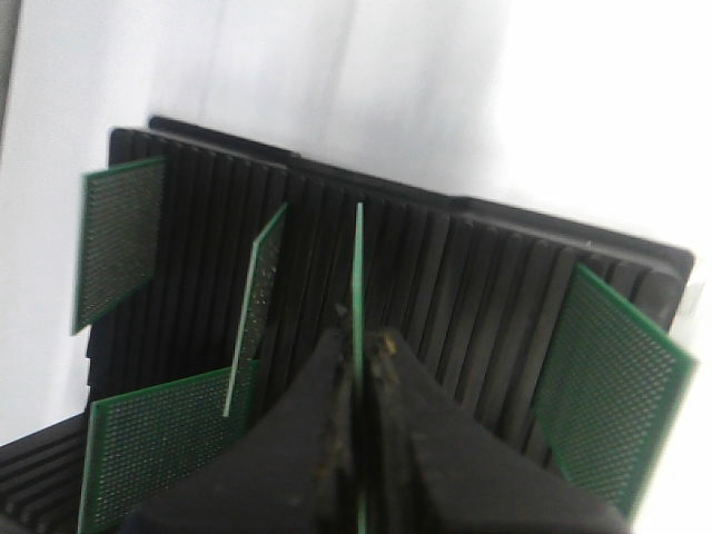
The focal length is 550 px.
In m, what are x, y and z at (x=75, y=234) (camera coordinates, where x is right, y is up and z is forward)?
(-0.164, 0.006, 0.321)

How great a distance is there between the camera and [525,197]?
247 mm

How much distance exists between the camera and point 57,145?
12.59 inches

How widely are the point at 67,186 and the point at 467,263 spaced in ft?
0.784

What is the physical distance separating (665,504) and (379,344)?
19.3 cm

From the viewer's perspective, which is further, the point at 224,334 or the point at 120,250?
the point at 224,334

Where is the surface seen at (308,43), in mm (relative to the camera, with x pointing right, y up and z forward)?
(-24, 102, 279)

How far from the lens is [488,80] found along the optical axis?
251 mm

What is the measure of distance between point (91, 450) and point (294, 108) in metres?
0.179

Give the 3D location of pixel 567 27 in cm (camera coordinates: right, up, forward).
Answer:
(9.1, 9.4, 23.9)

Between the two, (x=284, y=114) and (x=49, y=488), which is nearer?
(x=49, y=488)

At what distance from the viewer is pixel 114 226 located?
21.2 centimetres

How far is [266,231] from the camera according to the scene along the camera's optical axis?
7.28 inches

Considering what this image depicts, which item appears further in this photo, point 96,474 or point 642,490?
point 96,474

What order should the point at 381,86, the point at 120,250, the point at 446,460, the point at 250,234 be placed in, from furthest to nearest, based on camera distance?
the point at 381,86, the point at 250,234, the point at 120,250, the point at 446,460

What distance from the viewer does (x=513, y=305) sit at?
210 mm

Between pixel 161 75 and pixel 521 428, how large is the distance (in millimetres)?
258

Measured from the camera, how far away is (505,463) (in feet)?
0.214

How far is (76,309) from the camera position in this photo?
0.643ft

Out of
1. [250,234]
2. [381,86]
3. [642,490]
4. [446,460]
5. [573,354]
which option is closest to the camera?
[446,460]

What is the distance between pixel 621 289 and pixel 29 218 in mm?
314

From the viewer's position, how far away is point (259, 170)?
241 millimetres

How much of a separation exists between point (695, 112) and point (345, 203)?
147mm
